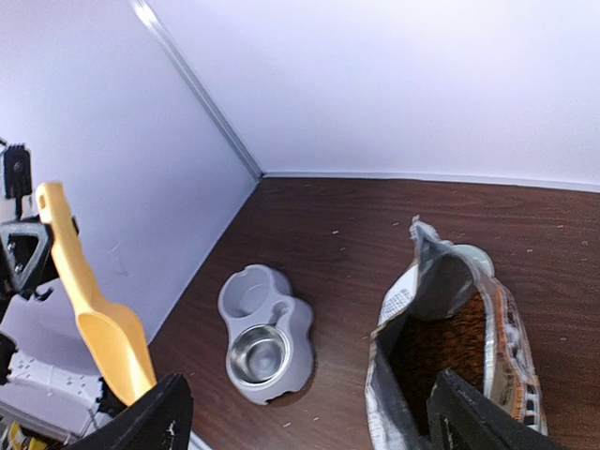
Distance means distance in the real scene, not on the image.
### How long would a straight line from the spot at pixel (307, 274) to the spot at pixel (180, 153) be?
496 mm

### How long would a straight line from the spot at pixel (269, 235) to the spot at pixel (510, 234) be?
561 mm

### How long would a straight line from the spot at pixel (292, 83) to the spot at pixel (540, 381) be?
761 mm

